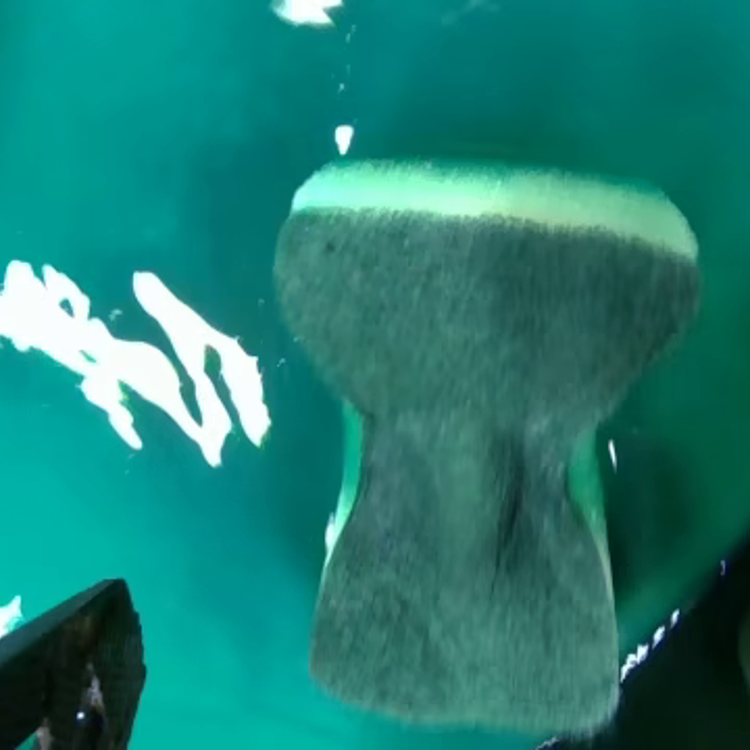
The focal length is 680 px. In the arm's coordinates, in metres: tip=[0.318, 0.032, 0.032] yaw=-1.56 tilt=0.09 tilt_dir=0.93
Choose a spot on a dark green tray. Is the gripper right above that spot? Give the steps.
Dark green tray: pixel (26, 501)
Where the gripper would land: (442, 571)
Offset right in the picture ≈ -0.090 m
Offset up in the picture ≈ -0.012 m, ignoring height (the point only appears above the landing spot because of the viewpoint)
Picture right, in the arm's axes = (cos(yaw), sin(yaw)) = (cos(-1.56), sin(-1.56)) = (0.011, -1.000)
Picture up, in the arm's axes = (-sin(yaw), cos(yaw)) = (1.000, 0.011)
Move = offset right × picture right + offset up × picture up = -0.090 × (0.011, -1.000) + (-0.012) × (1.000, 0.011) = (-0.013, 0.090) m
Goal = tip + move = (0.318, 0.032) + (-0.013, 0.090) = (0.305, 0.122) m
Length of the move = √((-0.013)² + 0.090²) = 0.091 m
Lined up (within 0.02 m)? 0.091 ≥ 0.02, so no
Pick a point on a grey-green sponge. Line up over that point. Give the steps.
Grey-green sponge: pixel (484, 438)
Where the gripper would land: (442, 571)
Offset right in the picture ≈ 0.005 m
Offset up in the picture ≈ 0.023 m
Picture right, in the arm's axes = (cos(yaw), sin(yaw)) = (cos(-1.56), sin(-1.56)) = (0.011, -1.000)
Picture up, in the arm's axes = (-sin(yaw), cos(yaw)) = (1.000, 0.011)
Move = offset right × picture right + offset up × picture up = 0.005 × (0.011, -1.000) + 0.023 × (1.000, 0.011) = (0.023, -0.005) m
Goal = tip + move = (0.318, 0.032) + (0.023, -0.005) = (0.341, 0.027) m
Length of the move = √(0.023² + (-0.005)²) = 0.024 m
Lined up to begin with (within 0.02 m)? 0.024 ≥ 0.02, so no
